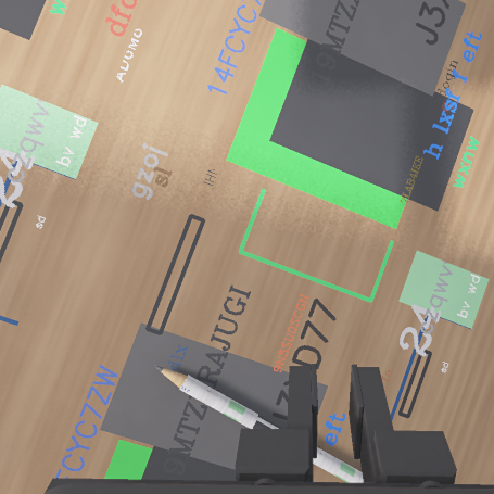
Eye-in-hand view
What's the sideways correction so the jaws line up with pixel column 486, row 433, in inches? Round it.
It comes to 3 inches right.
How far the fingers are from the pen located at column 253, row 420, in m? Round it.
Estimated at 0.09 meters.
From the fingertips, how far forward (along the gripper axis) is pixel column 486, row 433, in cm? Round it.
8 centimeters ahead.
